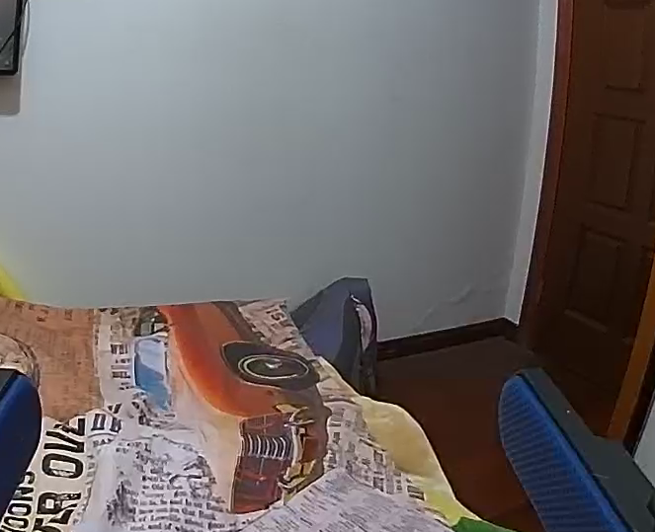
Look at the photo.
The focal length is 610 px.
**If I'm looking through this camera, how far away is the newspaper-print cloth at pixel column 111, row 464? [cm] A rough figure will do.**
54 centimetres.

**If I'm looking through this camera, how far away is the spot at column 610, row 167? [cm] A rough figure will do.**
200 centimetres.

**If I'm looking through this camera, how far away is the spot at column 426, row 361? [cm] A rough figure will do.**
231 centimetres.

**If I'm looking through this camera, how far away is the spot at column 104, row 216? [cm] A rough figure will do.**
157 centimetres.

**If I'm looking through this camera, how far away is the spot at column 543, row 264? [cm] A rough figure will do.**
233 centimetres.

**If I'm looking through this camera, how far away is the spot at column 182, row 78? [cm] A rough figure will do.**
157 centimetres.

